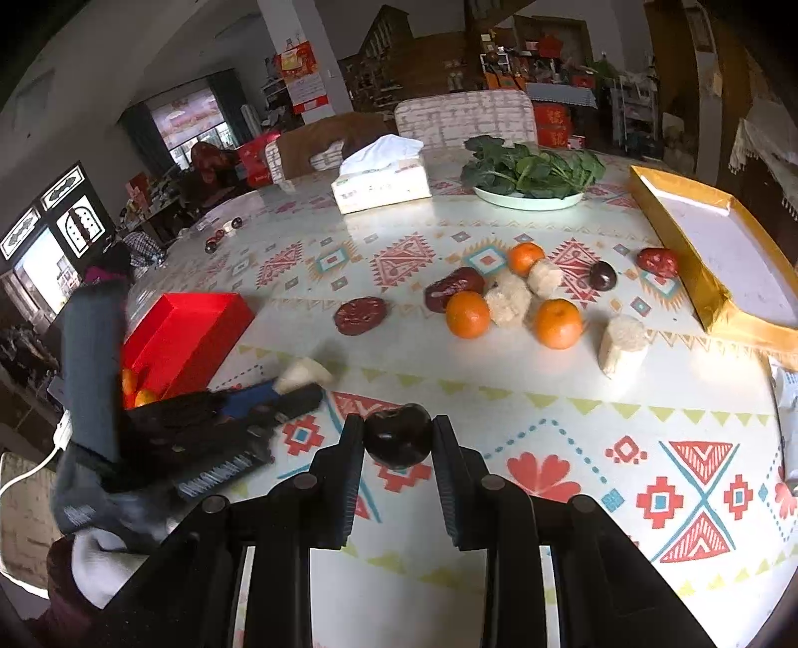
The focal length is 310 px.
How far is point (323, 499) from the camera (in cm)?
7.4
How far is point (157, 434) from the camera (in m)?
0.105
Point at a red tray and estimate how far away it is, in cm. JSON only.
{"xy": [175, 349], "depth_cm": 32.3}
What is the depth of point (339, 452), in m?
0.093
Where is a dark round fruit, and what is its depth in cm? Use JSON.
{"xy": [397, 437], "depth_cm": 10.9}
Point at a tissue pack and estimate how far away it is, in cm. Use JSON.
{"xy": [403, 181], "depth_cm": 37.9}
